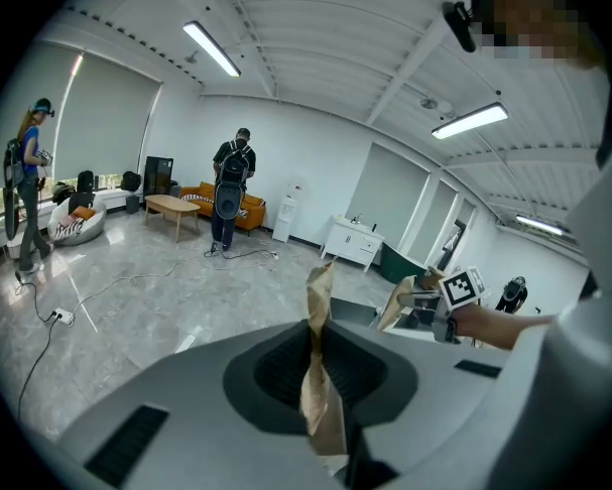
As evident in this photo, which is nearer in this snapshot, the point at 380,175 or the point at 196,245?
the point at 196,245

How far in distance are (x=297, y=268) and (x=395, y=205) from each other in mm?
2467

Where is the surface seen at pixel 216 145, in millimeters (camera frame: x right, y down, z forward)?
(-1950, -2136, 2682)

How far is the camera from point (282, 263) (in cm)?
220.4

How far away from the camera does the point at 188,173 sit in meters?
2.892

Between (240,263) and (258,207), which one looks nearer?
(240,263)

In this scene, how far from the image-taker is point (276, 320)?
1269 millimetres

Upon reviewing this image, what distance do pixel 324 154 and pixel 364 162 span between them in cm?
81.1

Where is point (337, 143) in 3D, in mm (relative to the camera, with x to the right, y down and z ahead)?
(590, -1967, 2582)

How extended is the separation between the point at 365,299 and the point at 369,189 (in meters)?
2.159

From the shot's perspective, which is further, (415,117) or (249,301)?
(415,117)

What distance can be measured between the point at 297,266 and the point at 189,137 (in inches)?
152.24

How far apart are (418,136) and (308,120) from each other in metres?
2.144

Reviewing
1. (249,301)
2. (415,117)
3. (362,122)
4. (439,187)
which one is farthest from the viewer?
(439,187)

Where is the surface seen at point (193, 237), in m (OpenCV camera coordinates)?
(-1.686, -0.113, 1.989)

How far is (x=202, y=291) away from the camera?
4.083 feet

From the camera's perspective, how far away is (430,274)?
2801 mm

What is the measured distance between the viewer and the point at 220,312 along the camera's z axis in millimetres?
1135

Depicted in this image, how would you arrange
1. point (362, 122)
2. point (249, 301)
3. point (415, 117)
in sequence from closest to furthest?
1. point (249, 301)
2. point (415, 117)
3. point (362, 122)

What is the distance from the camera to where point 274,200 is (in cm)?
300.5

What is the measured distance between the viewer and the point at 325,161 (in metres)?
2.711

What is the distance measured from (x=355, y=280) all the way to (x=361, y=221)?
1.333 metres

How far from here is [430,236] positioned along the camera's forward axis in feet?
9.887
